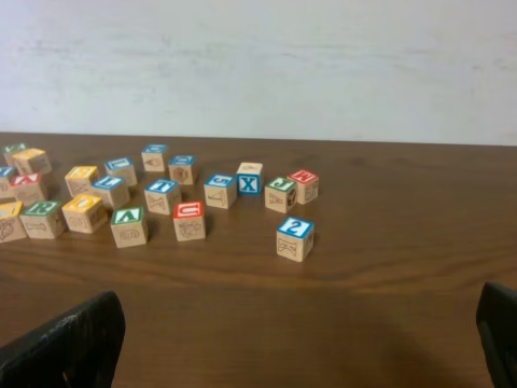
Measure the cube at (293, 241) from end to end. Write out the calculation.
Real size ≈ 4.1 cm
Edges: (288, 258), (301, 219)
Size in pixels = sqrt((301 - 288)^2 + (258 - 219)^2) = 41 px
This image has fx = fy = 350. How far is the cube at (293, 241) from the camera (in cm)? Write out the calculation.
Distance from the camera = focal length * real size / size in pixels = 350 * 4.1 / 41 = 35.0 cm
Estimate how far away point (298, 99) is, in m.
0.587
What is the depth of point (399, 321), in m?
0.295
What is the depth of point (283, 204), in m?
0.420
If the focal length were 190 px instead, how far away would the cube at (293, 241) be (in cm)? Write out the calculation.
Distance from the camera = focal length * real size / size in pixels = 190 * 4.1 / 41 = 19.0 cm
